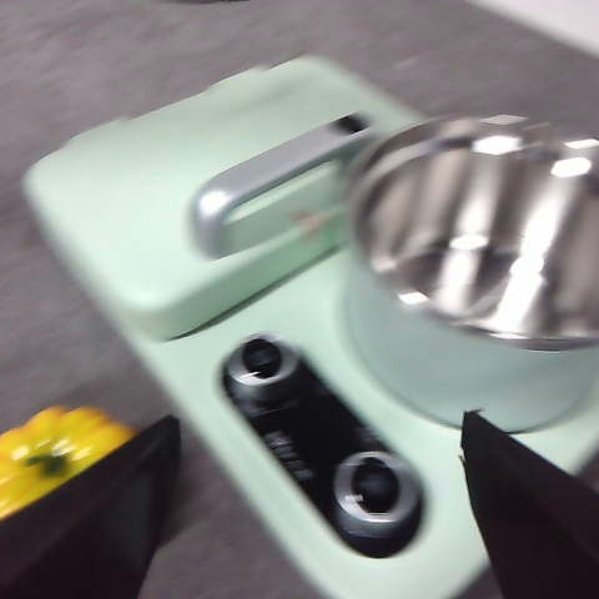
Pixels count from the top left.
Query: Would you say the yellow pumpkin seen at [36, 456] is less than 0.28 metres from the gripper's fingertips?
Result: Yes
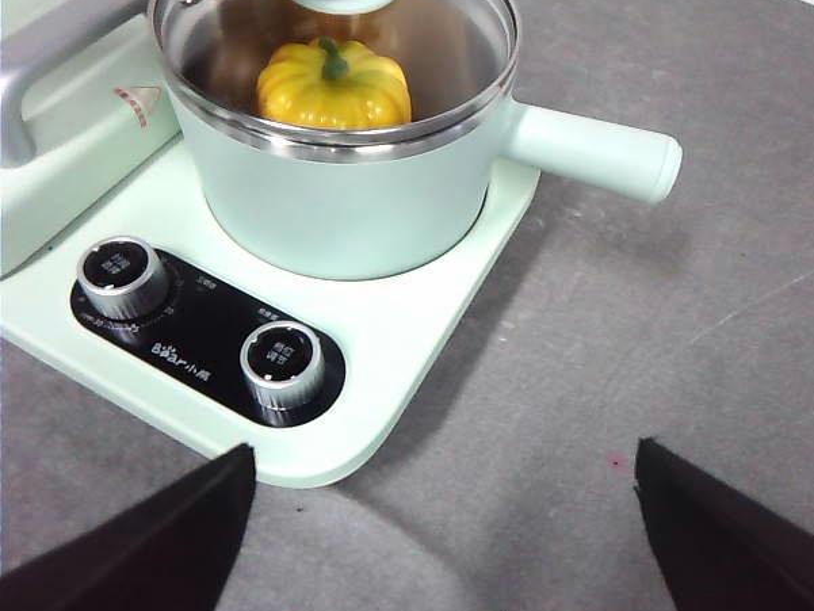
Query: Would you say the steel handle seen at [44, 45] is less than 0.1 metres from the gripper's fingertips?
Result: No
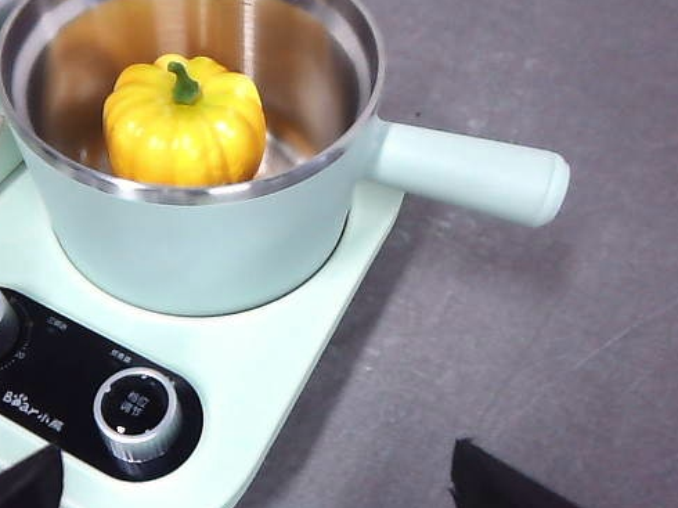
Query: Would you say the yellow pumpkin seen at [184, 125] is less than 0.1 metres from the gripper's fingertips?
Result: No
